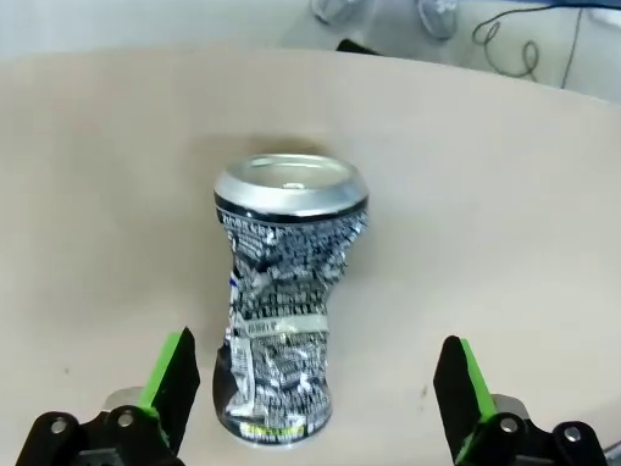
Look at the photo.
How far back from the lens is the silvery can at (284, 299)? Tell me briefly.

5.9 in from the camera.

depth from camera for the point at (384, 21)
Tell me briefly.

It's roughly 34.2 in from the lens.

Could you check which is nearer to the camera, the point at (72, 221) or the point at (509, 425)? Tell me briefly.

The point at (509, 425) is nearer the lens.

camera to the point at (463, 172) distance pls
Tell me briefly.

I'd estimate 7.5 in.

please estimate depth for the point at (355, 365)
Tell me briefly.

I'd estimate 8.6 in.

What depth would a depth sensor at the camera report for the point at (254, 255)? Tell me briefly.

The depth is 5.5 in.

